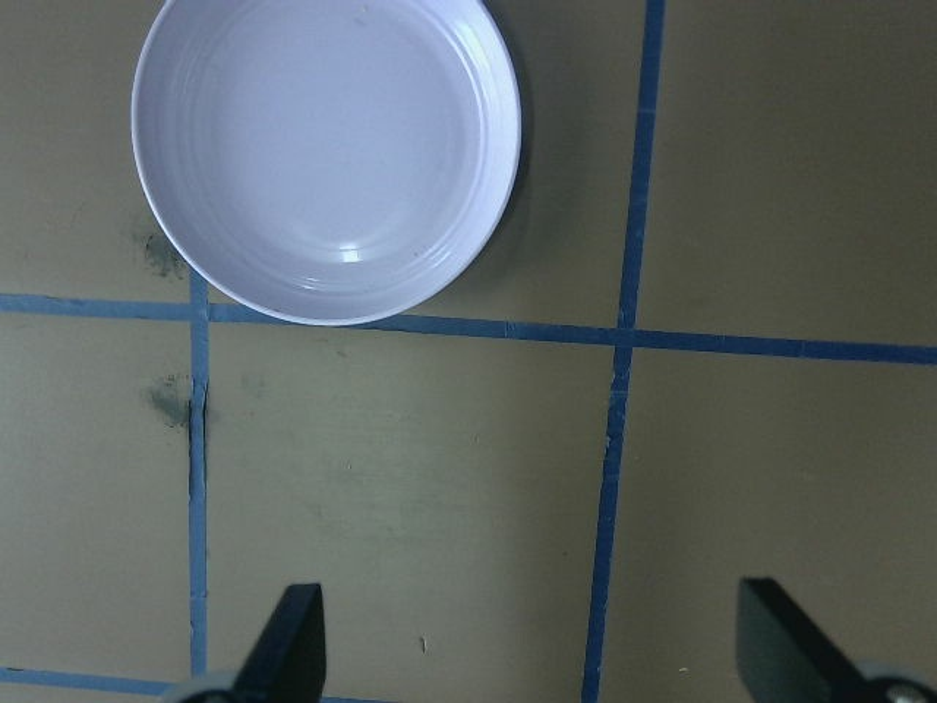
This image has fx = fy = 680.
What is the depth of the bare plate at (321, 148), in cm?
34.9
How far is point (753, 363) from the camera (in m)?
0.38
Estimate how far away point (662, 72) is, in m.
0.36
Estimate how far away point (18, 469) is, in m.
0.41
